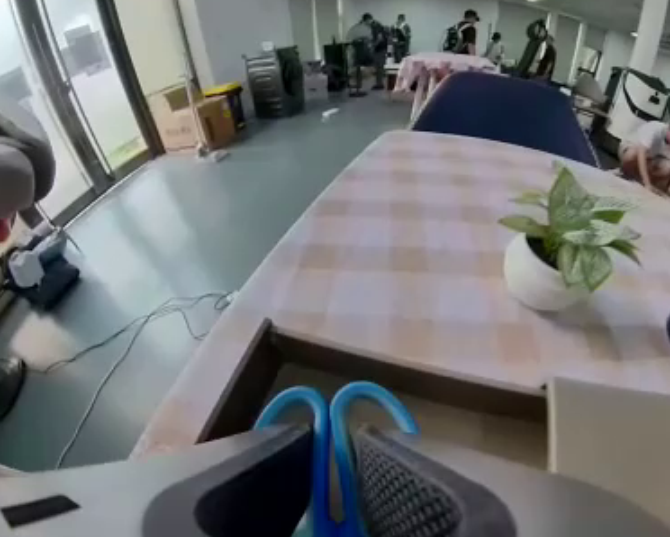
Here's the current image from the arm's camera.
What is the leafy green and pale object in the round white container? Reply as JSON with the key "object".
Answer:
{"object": "potted plant"}
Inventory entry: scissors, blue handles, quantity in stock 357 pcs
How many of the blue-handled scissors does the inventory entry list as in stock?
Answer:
357 pcs
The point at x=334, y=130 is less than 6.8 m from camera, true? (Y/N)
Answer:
Y.
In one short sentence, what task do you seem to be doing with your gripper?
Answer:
I seem to be putting the scissors into a tray or taking them out of it.
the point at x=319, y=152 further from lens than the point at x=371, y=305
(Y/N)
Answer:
Y.
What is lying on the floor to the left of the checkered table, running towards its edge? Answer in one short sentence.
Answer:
Some thin cables are lying on the floor next to the table.
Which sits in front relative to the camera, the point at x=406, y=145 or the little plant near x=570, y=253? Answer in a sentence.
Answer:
Checking the point at x=406, y=145 against the little plant near x=570, y=253, the one with less depth is the little plant near x=570, y=253.
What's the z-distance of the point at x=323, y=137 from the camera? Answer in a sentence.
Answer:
The point at x=323, y=137 lies at roughly 2.60 m from the camera.
